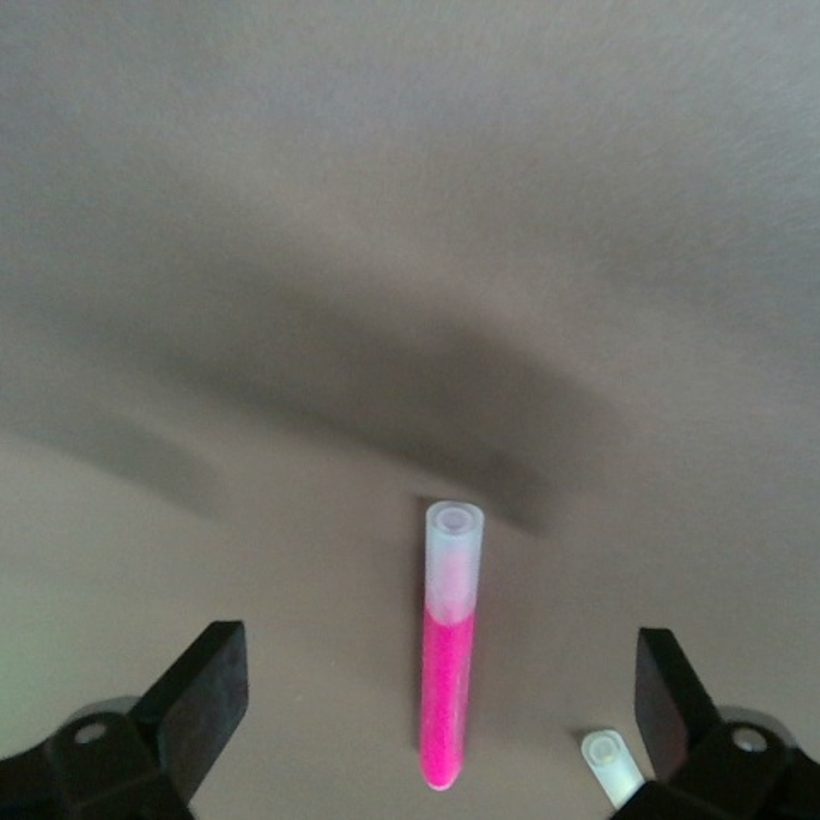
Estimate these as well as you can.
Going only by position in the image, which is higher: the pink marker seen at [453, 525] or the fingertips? The pink marker seen at [453, 525].
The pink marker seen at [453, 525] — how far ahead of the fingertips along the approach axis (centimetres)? Approx. 2.0 centimetres.
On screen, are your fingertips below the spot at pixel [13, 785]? No.
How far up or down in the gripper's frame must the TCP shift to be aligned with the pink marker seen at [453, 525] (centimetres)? 3.1 centimetres up.
